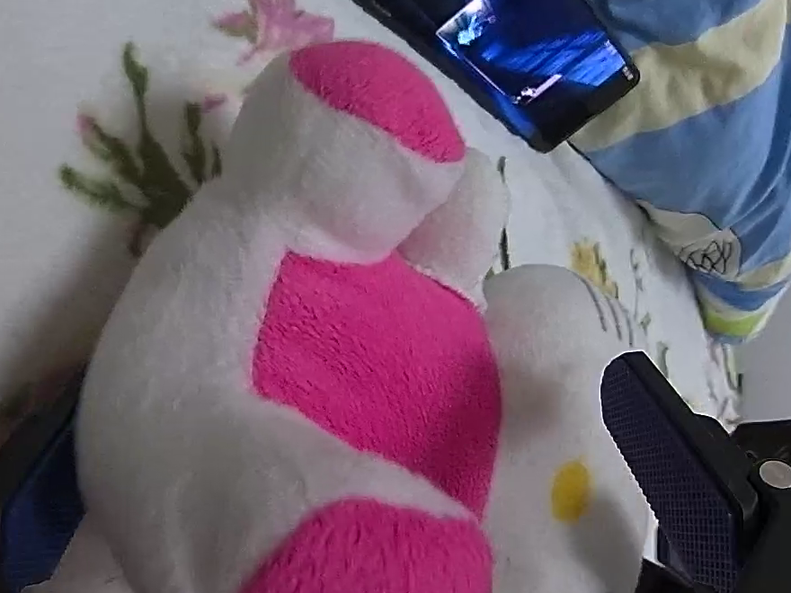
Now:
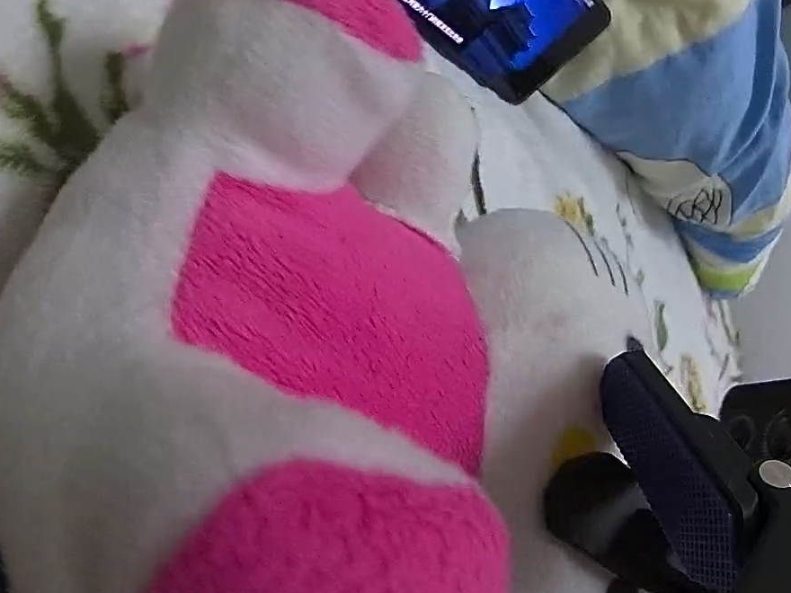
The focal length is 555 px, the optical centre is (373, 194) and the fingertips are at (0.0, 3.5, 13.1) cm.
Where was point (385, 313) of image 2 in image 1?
[417, 367]
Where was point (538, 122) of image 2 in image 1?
[565, 171]
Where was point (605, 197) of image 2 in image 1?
[620, 243]
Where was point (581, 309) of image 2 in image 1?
[587, 359]
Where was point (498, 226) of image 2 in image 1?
[519, 282]
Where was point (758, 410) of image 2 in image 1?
[758, 446]
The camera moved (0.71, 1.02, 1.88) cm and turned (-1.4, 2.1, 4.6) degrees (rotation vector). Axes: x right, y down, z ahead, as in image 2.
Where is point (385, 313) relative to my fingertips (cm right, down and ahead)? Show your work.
In image 1: (417, 367)
Lens distortion: small
Corrected for the turn = (417, 367) rotated by (1.4, -2.1, -4.6) degrees = (409, 349)
Disparity in y = 349 - 313 = 36 px
Pixels from centre = 349 - 194 = 155 px
Depth = (focal length * move down - pixels from centre * move ahead) / disparity = (555 * 1.02 - 155 * 1.88) / 36 = (566.1 - 291.4) / 36 = 274.7 / 36 = 7.6 cm
Right of the camera = (x - centre x) * depth / focal length = (385 - 373) * 7.6 / 555 = 0.2 cm
Down from the camera = (y - centre y) * depth / focal length = (313 - 194) * 7.6 / 555 = 1.6 cm
From the fingertips = (right, down, depth) - fingertips = (0.2, 1.6, 7.6) - (0.0, 3.5, 13.1) = (0.2, -1.9, -5.5) cm
Would closing now pinch that exact spot? no
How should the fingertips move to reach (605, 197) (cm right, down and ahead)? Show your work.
In image 1: (620, 243)
Lens distortion: too large to triangulate
Depth by eye ~ 34.0 cm
Right of the camera ~ 15.1 cm
Down from the camera ~ 0.2 cm
From the fingertips = (right, down, depth) - fingertips = (15.1, 0.2, 34.0) - (0.0, 3.5, 13.1) = (15.1, -3.3, 20.9) cm
Would closing now pinch that exact spot? no
